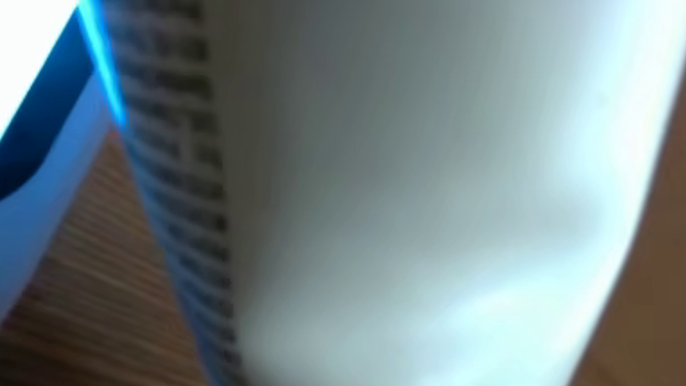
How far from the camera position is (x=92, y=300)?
0.164m

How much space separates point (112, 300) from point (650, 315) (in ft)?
1.152

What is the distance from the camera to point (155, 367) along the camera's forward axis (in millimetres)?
173

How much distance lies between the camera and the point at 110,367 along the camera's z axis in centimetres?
16.4

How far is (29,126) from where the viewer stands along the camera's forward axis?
0.099 metres

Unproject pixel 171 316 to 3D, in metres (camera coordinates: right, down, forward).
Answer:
(-0.052, 0.038, 0.180)

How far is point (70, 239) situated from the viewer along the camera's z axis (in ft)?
0.538

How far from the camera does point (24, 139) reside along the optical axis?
98 millimetres

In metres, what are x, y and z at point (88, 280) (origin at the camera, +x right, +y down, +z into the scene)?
(-0.069, 0.024, 0.165)

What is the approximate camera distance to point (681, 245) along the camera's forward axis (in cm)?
30.6

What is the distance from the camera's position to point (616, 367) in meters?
0.435

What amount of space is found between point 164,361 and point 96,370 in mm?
20

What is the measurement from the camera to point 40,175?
101 millimetres

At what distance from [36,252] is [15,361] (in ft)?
0.189

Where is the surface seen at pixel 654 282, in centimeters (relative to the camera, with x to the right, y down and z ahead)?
(19.5, 5.6, 34.6)
